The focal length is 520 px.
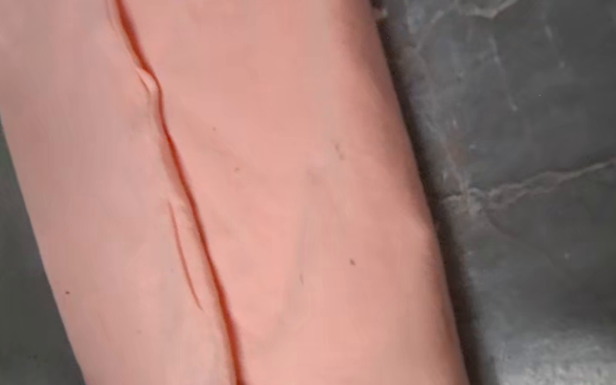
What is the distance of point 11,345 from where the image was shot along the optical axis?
0.432 meters

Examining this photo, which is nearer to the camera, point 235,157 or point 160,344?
point 235,157

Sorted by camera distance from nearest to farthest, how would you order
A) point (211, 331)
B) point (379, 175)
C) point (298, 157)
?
point (379, 175) → point (298, 157) → point (211, 331)

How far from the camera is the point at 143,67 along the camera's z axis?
22.5cm

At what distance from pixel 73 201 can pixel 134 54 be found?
0.088 metres

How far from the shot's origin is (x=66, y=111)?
274 millimetres

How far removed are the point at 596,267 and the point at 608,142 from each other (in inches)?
1.03

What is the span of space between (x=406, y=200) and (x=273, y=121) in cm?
5.4

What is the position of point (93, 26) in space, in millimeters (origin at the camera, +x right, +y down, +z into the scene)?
(-77, -57, 243)

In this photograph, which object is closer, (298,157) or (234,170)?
(298,157)

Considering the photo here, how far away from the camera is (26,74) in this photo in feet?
0.976

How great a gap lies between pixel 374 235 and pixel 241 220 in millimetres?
63

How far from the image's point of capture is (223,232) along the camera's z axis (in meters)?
0.202

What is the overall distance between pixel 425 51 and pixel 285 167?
5.7cm

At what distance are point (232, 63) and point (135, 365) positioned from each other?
0.153 meters

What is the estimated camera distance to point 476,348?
133 mm

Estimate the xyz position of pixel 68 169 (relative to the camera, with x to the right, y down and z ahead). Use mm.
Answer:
(-105, -6, 282)

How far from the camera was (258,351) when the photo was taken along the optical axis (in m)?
0.197

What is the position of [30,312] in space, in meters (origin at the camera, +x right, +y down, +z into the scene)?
(-0.173, 0.078, 0.389)

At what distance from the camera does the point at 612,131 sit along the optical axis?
0.102 meters

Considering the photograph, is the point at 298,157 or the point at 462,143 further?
the point at 298,157

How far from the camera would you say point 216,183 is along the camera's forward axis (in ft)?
0.660

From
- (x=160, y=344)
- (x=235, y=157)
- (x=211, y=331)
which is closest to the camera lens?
(x=235, y=157)
